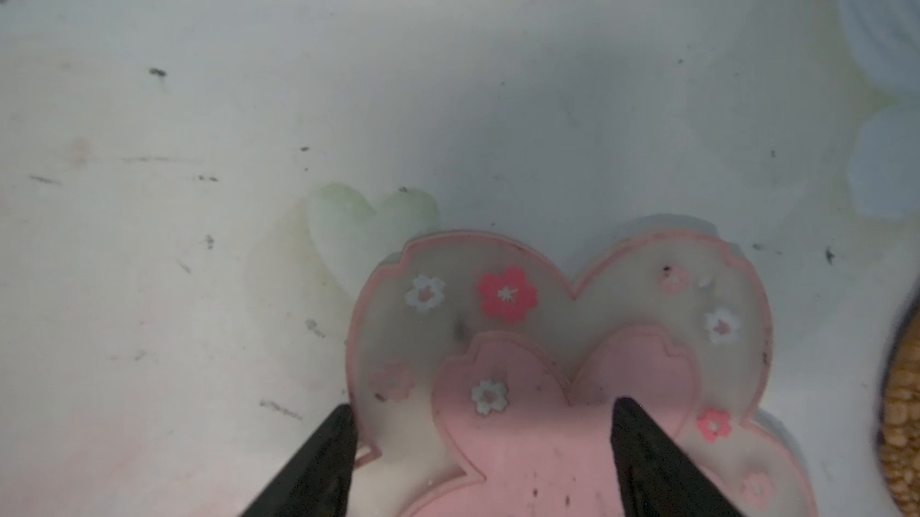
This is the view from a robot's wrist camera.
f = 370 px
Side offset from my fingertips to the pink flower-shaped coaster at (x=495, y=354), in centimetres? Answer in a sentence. That's 0.5 cm to the right.
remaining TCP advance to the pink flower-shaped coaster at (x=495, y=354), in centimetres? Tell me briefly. 1.3 cm or so.
